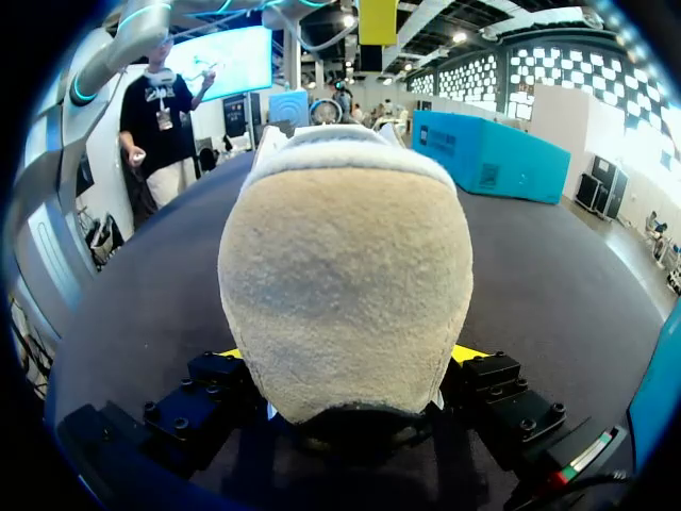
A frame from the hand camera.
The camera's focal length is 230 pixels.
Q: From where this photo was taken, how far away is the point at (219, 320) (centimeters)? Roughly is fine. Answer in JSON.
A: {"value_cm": 14}
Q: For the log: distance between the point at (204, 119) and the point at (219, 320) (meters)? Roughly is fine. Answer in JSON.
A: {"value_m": 4.50}
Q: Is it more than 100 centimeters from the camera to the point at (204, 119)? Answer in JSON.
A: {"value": true}
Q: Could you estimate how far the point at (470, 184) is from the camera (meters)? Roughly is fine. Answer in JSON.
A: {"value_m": 0.35}
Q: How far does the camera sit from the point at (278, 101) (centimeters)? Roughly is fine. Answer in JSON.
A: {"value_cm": 235}
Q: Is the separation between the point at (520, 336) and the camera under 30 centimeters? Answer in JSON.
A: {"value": true}
